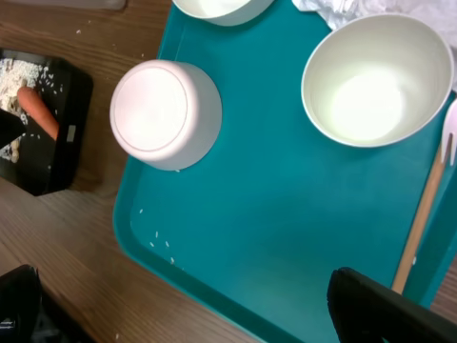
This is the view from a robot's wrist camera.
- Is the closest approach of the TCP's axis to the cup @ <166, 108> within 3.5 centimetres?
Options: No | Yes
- Yes
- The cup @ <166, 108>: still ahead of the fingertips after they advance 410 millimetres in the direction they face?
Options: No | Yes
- No
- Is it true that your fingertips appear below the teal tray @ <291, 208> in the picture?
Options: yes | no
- yes
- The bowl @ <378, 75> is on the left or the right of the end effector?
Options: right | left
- right
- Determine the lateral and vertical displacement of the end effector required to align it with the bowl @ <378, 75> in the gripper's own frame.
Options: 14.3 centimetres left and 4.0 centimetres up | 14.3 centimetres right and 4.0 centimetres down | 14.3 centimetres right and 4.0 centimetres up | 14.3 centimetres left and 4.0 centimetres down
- 14.3 centimetres right and 4.0 centimetres up
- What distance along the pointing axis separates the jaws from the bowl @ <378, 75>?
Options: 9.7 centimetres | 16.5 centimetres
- 16.5 centimetres
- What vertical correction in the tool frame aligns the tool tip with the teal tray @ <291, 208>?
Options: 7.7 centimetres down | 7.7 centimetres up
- 7.7 centimetres down
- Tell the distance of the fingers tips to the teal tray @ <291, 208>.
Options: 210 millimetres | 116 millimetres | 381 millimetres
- 210 millimetres
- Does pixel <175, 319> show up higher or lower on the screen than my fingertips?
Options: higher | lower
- lower
